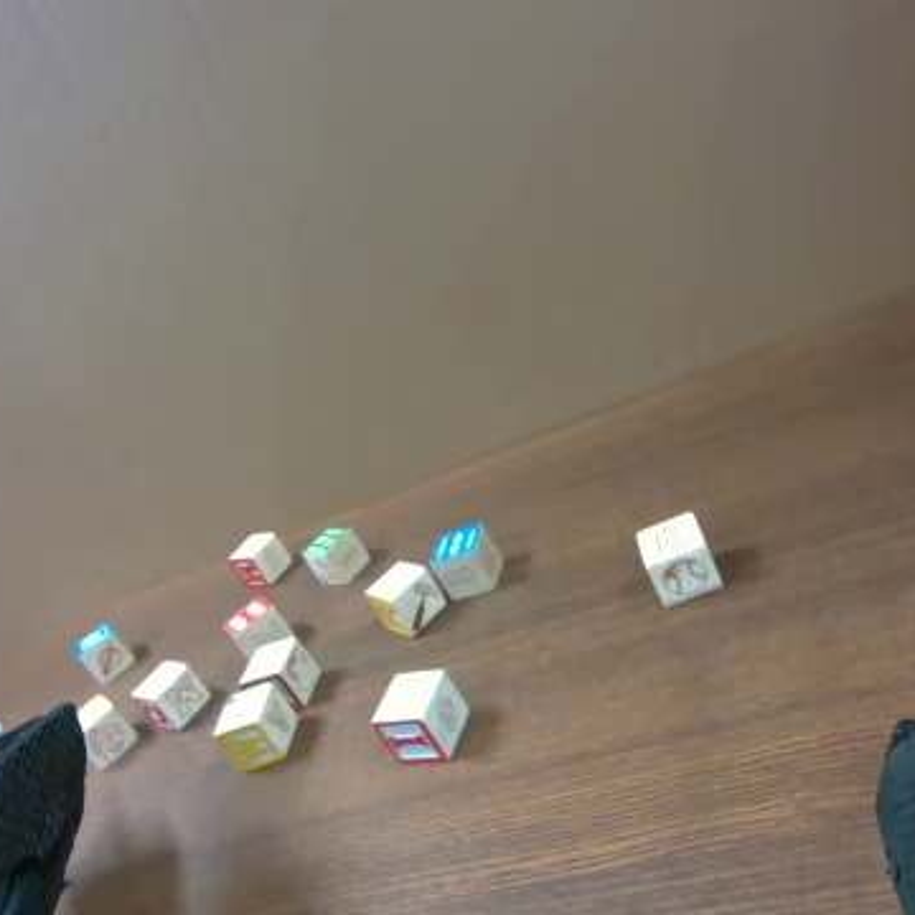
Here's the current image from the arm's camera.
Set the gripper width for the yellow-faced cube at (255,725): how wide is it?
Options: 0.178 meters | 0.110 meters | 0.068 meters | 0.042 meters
0.042 meters
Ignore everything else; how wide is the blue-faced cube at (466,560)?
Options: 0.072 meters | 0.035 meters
0.035 meters
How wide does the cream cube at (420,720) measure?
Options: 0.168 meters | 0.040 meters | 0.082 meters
0.040 meters
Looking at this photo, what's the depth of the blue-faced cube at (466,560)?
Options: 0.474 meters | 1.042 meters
0.474 meters
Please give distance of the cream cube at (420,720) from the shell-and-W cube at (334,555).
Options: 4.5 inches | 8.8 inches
8.8 inches
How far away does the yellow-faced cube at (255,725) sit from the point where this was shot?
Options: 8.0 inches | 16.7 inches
16.7 inches
